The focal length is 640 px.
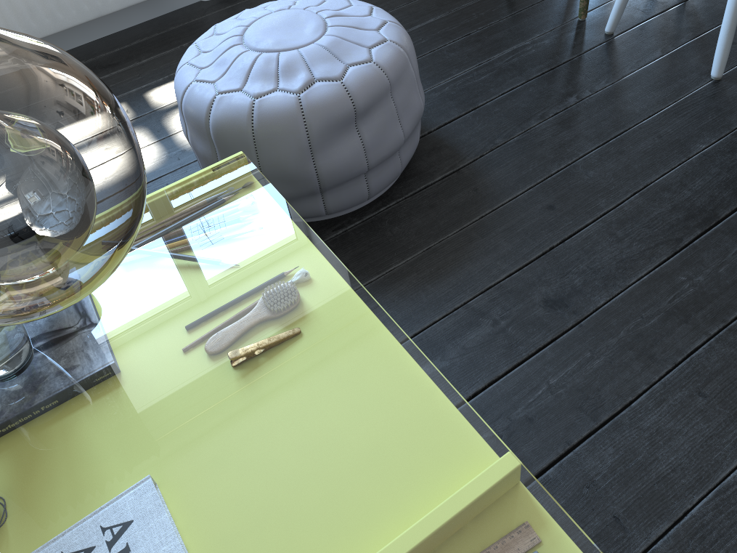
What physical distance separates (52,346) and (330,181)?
1041cm

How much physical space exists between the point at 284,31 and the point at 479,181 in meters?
0.60

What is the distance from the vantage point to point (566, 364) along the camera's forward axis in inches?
48.1

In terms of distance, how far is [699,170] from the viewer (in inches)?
59.4

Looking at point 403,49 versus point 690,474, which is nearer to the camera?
point 690,474

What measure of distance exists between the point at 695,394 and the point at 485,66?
1.17 metres

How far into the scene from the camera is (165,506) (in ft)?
34.2

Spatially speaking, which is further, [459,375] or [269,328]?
[269,328]

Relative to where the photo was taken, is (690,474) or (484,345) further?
(484,345)

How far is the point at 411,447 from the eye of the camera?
1034 centimetres

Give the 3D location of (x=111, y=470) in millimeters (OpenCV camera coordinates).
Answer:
(-4023, 3005, 10442)

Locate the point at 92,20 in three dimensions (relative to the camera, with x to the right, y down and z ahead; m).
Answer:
(-1.05, -0.97, 2.35)

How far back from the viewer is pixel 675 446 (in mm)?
1098

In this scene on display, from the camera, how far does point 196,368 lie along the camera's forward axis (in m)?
10.8

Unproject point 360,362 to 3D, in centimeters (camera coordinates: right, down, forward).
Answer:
(-13, 137, 1061)

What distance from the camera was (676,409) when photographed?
1.14 metres

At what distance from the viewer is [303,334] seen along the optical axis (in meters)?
10.7

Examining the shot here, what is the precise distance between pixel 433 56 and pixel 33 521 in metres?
10.5

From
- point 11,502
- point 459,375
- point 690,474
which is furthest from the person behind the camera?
point 11,502

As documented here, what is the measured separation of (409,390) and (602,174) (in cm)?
911

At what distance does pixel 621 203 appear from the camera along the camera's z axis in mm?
1479

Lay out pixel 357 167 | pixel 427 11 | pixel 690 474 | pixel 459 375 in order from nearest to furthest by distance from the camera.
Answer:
pixel 690 474, pixel 459 375, pixel 357 167, pixel 427 11

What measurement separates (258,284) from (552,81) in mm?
9250
